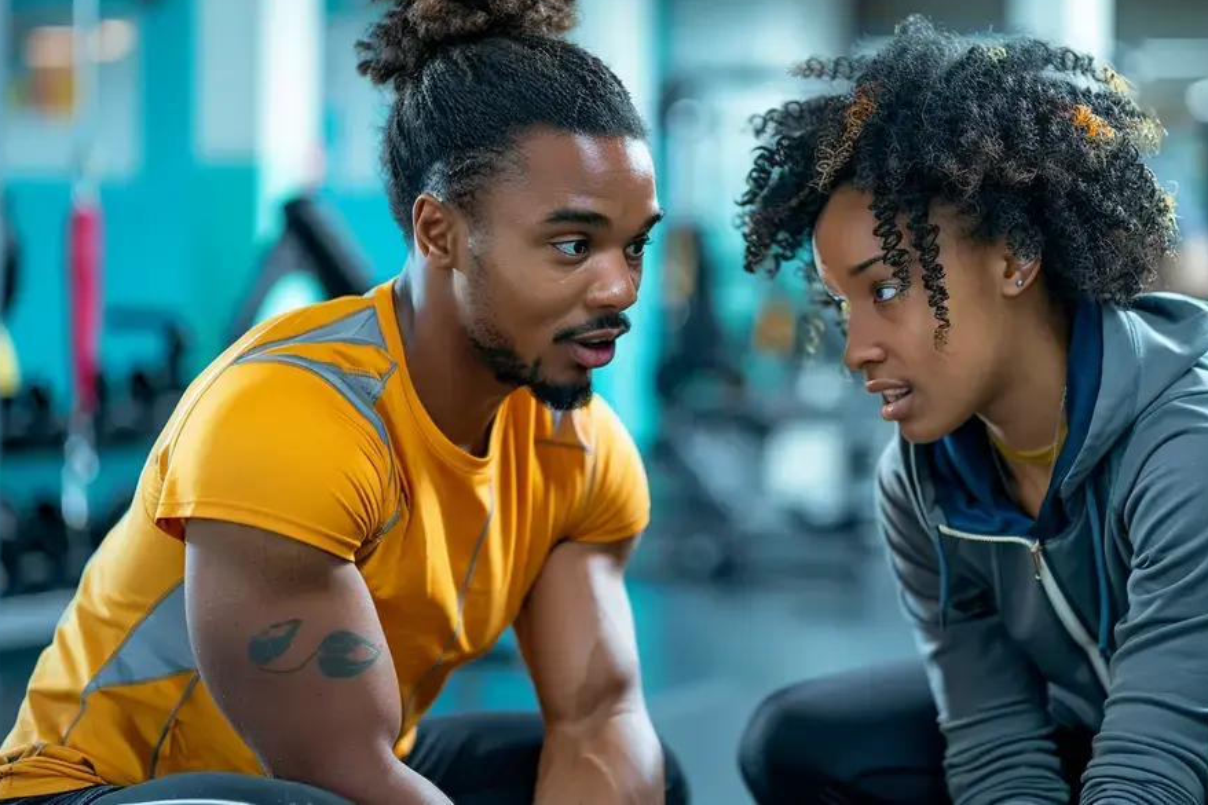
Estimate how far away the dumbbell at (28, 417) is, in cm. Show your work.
Endpoints: (32, 383), (32, 450)
Actual span ≈ 19.9 cm
Apparent span = 450 - 383 = 67 px
Focal length ≈ 1550 px
Distance from the camera = focal length · actual span / apparent span = 1550 · 19.9 / 67 = 460.4 cm
